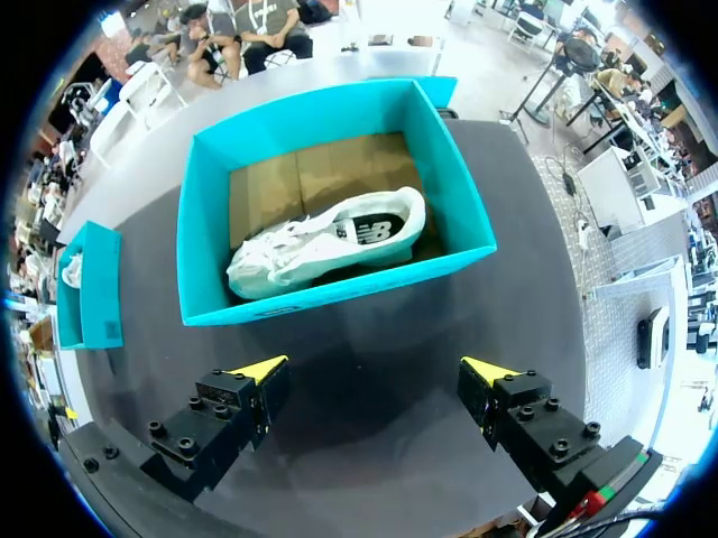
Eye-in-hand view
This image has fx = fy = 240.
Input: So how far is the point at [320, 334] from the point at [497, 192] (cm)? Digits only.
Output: 42.1
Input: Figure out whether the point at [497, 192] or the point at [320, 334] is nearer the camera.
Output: point at [320, 334]
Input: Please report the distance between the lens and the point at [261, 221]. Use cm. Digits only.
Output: 36.2
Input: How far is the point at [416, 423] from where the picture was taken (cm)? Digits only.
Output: 33.2
